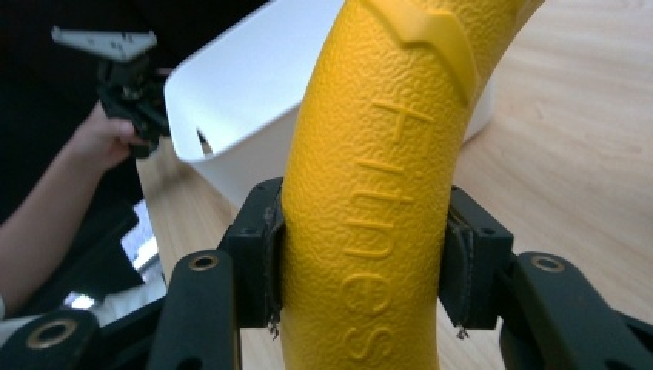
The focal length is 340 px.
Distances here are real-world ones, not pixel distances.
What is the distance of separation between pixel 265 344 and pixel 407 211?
0.252 metres

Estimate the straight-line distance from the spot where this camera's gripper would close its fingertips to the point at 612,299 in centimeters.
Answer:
19.8

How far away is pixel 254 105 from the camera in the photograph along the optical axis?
373mm

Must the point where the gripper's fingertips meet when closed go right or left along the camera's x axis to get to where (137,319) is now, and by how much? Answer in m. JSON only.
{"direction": "left", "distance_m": 0.046}

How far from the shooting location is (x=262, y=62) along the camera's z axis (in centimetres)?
35.5

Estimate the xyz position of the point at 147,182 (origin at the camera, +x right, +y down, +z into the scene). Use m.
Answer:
(-0.282, -0.003, 0.525)

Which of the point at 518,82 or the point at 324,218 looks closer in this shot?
the point at 324,218

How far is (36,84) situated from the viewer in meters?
1.015

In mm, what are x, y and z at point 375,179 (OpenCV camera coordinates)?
(10, -1, 68)

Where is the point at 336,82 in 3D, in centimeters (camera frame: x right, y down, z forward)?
(0.2, -2.1, 6.9)

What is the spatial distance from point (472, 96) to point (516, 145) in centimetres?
26.5

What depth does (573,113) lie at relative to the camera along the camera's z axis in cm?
29.0

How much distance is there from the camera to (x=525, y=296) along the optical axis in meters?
0.063

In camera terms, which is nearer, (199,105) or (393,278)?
(393,278)

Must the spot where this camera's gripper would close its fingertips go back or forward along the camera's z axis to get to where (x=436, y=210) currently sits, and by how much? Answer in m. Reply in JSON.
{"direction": "back", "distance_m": 0.040}

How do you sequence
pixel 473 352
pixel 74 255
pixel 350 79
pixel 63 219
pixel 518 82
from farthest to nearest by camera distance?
pixel 74 255, pixel 63 219, pixel 518 82, pixel 473 352, pixel 350 79

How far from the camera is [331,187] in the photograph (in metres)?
0.070

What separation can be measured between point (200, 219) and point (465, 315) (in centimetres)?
38.5

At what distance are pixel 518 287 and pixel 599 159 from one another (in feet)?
0.854

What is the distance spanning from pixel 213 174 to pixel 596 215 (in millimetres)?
266

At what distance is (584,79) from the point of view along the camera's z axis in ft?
1.009

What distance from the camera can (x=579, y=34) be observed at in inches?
13.49

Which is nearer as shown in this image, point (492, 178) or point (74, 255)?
point (492, 178)

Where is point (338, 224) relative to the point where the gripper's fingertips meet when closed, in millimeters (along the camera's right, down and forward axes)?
(-6, 2, -42)

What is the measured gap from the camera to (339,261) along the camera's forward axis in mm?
72

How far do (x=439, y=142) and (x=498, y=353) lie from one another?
20.1 cm

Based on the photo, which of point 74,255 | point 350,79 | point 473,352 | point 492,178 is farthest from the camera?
point 74,255
